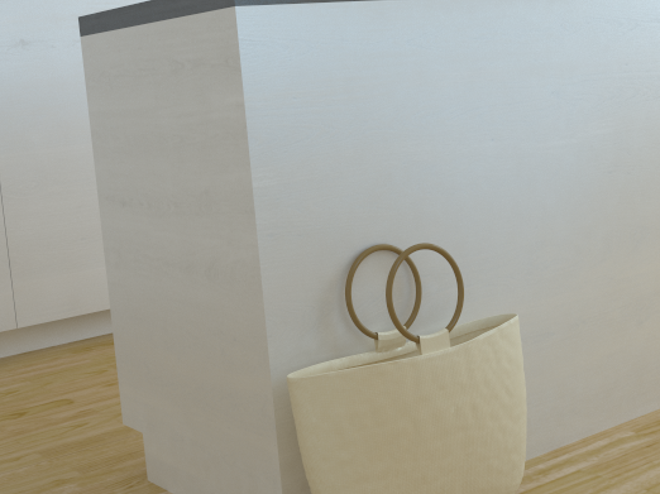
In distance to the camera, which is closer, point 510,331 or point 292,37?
point 292,37

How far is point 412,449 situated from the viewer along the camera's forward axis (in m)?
1.86

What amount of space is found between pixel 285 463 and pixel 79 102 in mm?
1968

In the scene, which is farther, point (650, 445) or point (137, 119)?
point (650, 445)

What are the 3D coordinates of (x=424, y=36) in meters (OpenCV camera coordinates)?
(0.17, -0.38, 2.00)

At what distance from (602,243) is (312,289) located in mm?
738

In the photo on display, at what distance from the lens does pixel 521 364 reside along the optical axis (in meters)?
2.04

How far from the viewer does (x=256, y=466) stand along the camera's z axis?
1.94m

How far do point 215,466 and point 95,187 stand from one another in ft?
5.63

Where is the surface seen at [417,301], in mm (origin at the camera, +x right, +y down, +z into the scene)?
(157, 96, 2008)

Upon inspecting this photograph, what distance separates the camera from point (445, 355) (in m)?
1.89

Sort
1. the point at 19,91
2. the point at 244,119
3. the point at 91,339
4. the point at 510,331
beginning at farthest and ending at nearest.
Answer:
the point at 91,339 → the point at 19,91 → the point at 510,331 → the point at 244,119

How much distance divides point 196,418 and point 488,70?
85 cm

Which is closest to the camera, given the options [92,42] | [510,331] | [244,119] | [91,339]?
[244,119]

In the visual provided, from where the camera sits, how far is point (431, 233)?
2.04 meters

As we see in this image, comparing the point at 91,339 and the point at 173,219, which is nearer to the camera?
the point at 173,219

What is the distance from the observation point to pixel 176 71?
1.95m

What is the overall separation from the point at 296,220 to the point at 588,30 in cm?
81

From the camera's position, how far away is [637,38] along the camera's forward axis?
235cm

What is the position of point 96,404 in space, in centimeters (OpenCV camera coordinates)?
(-60, 41, 290)

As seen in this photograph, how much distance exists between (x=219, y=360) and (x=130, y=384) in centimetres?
39

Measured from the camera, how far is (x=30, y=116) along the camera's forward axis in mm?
3435

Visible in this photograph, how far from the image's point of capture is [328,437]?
179 centimetres
